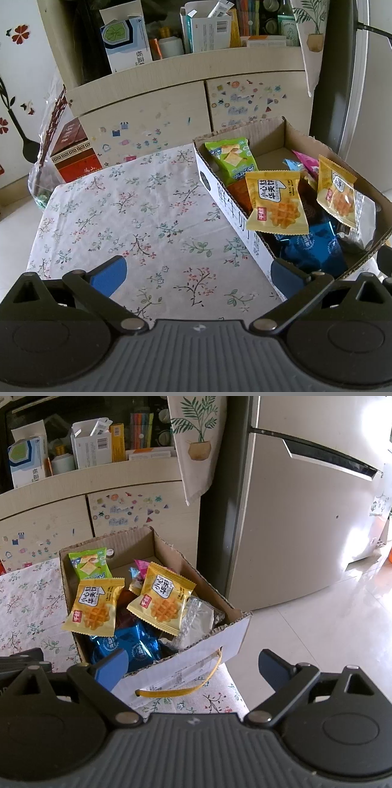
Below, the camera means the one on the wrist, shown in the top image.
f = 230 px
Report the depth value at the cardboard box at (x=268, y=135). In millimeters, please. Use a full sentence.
Looking through the camera, the cardboard box at (x=268, y=135) is about 385 millimeters away.
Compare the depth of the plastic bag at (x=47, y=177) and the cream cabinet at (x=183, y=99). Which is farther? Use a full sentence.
Between the plastic bag at (x=47, y=177) and the cream cabinet at (x=183, y=99), the greater distance from the camera belongs to the plastic bag.
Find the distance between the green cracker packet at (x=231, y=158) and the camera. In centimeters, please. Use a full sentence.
The green cracker packet at (x=231, y=158) lies at roughly 33.3 centimeters from the camera.
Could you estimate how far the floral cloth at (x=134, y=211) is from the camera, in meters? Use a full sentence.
The camera sees the floral cloth at (x=134, y=211) at a depth of 0.366 meters.
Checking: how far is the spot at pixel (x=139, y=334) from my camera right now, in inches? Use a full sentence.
The spot at pixel (x=139, y=334) is at a depth of 2.1 inches.
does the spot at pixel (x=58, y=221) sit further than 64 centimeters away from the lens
No.
